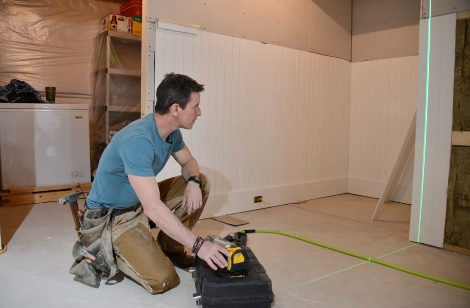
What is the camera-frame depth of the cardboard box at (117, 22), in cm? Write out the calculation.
Edge pixels: (99, 22), (131, 22)
Physical span across the view ≈ 37.0 cm
Span in the image = 131 - 99 = 32 px
Focal length ≈ 360 px
Depth = focal length · physical span / span in the image = 360 · 37.0 / 32 = 416.2 cm
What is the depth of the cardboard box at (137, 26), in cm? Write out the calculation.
Edge pixels: (136, 16), (136, 34)
Physical span across the view ≈ 21.9 cm
Span in the image = 34 - 16 = 18 px
Depth = focal length · physical span / span in the image = 360 · 21.9 / 18 = 438.0 cm
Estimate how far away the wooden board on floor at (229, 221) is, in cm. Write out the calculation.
Edge pixels: (209, 218), (249, 223)
Physical span across the view ≈ 34.9 cm
Span in the image = √((249 - 209)² + (223 - 218)²) = 40 px
Depth = focal length · physical span / span in the image = 360 · 34.9 / 40 = 314.1 cm
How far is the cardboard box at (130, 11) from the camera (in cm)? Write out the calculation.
Edge pixels: (119, 9), (142, 10)
Physical span across the view ≈ 26.4 cm
Span in the image = √((142 - 119)² + (10 - 9)²) = 23 px
Depth = focal length · physical span / span in the image = 360 · 26.4 / 23 = 413.2 cm
